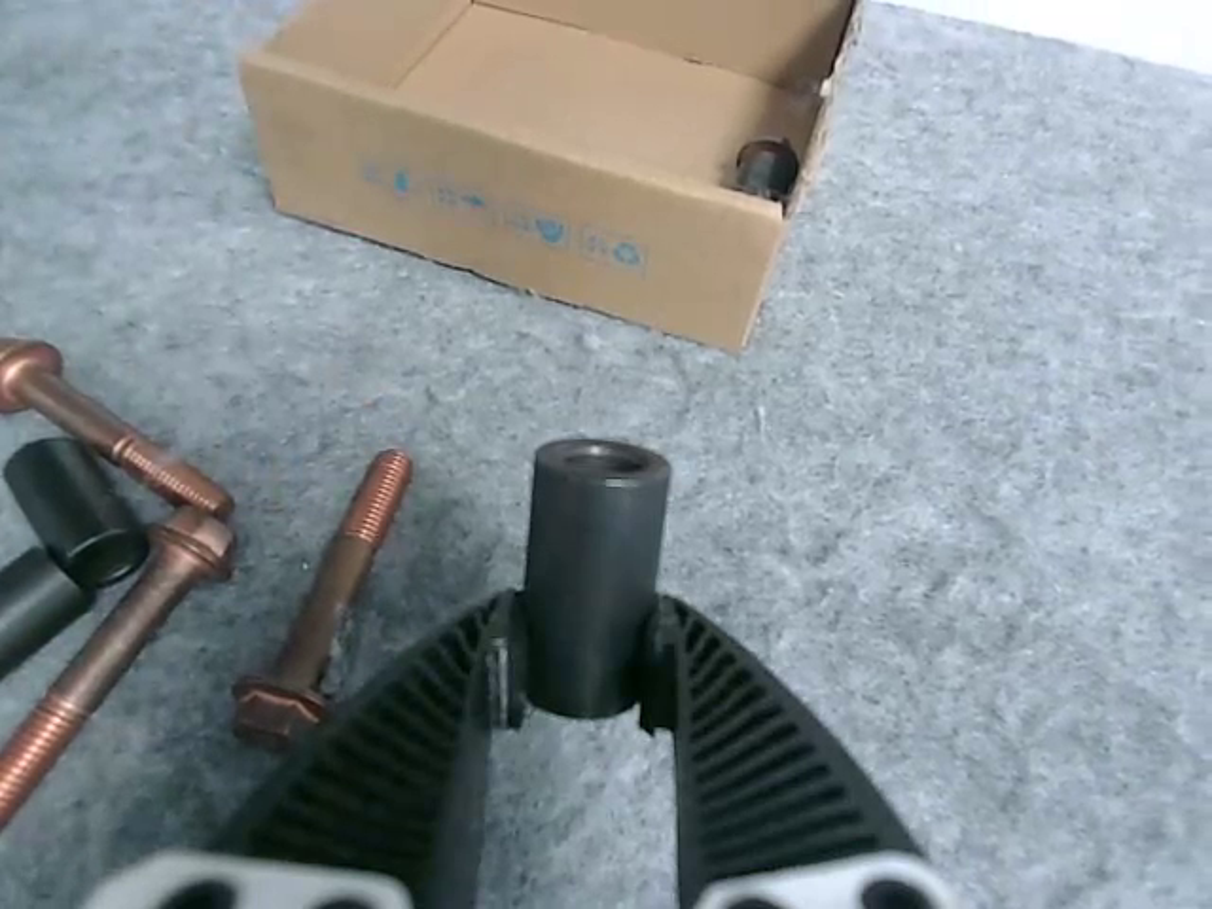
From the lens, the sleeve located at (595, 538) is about 10.9 cm away.
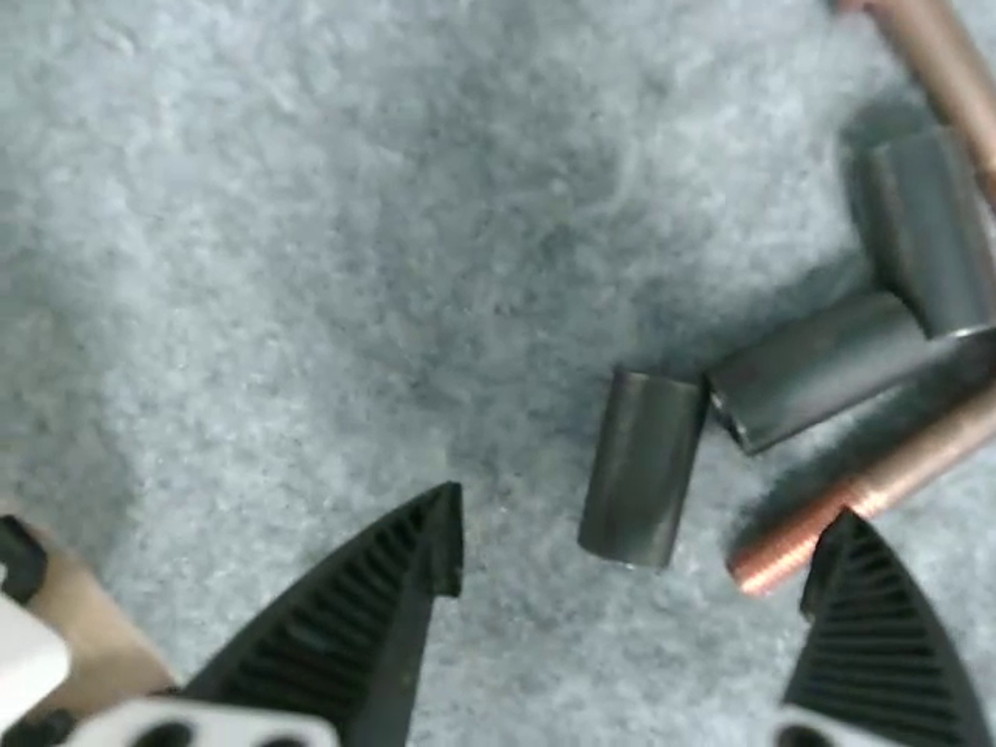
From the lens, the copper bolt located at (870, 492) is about 12.4 cm away.
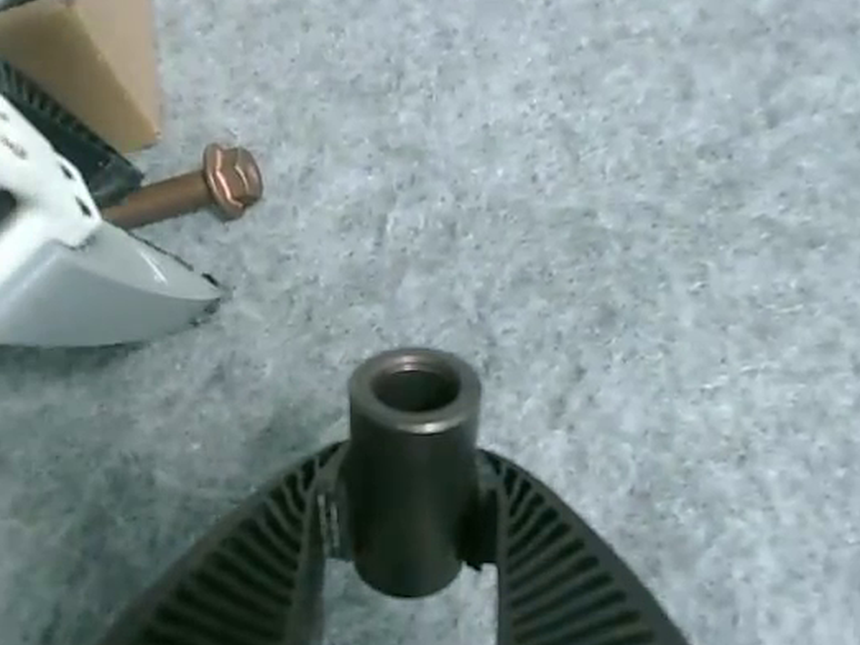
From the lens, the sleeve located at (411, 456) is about 10.5 cm away.
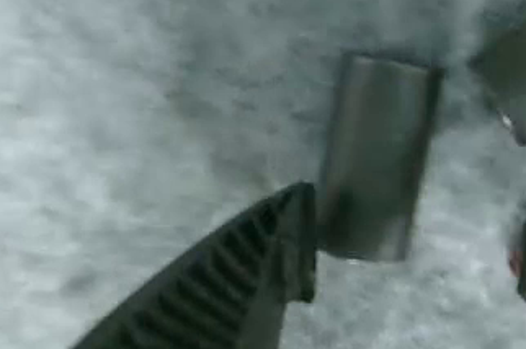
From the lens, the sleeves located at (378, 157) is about 12.3 cm away.
